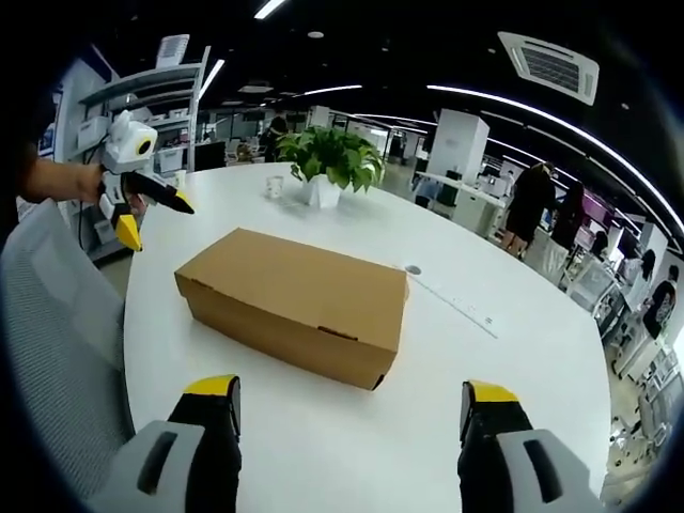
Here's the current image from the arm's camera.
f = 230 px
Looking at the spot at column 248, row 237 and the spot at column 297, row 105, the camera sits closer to the spot at column 248, row 237.
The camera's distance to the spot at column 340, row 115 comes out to 558 cm.
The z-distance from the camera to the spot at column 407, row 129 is 536 cm.
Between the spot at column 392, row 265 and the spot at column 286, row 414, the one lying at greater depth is the spot at column 392, row 265.
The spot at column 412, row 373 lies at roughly 29 cm from the camera.
